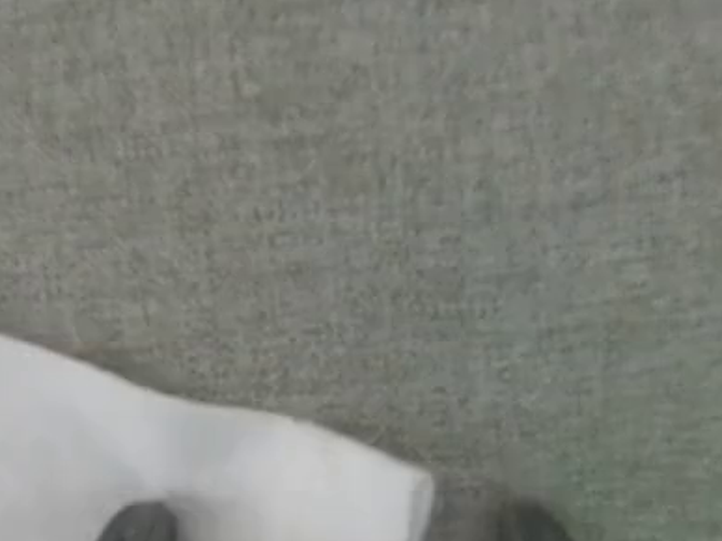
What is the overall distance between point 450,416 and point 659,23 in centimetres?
4.6

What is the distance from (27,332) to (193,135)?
0.03 metres

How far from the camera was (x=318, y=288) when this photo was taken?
4.05 inches

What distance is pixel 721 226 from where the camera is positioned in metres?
0.10

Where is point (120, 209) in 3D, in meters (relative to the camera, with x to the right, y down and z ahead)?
(-0.028, -0.007, 0.107)

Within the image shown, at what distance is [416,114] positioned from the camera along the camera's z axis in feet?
0.34

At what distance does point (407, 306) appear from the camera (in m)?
0.10

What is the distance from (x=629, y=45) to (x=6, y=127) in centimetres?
7.0

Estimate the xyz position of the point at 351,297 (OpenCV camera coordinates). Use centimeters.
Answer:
(-0.1, 0.3, 10.2)

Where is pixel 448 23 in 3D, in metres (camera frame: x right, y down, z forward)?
(0.009, -0.026, 0.104)

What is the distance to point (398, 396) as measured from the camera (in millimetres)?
99

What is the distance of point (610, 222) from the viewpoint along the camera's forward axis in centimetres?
9.9

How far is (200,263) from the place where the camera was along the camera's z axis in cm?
10.5

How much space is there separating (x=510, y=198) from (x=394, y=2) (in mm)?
25

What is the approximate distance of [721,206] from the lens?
97 millimetres

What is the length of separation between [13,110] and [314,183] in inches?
1.45

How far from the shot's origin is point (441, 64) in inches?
4.09
